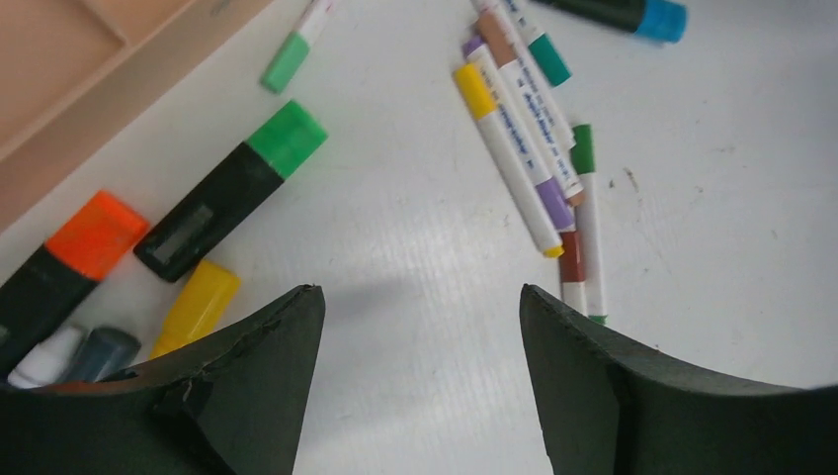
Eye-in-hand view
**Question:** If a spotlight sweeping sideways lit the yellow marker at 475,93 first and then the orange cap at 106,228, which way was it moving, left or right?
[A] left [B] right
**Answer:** [A] left

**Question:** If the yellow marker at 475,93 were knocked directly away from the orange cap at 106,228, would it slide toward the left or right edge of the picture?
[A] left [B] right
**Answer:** [B] right

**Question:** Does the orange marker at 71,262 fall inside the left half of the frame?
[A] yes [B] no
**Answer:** [A] yes

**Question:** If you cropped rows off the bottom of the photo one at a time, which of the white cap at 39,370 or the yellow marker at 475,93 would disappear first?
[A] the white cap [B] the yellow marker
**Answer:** [A] the white cap

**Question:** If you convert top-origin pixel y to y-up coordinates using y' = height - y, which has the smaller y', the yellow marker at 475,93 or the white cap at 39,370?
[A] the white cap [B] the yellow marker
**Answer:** [A] the white cap

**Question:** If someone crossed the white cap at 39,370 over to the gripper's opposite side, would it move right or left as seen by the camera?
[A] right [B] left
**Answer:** [A] right

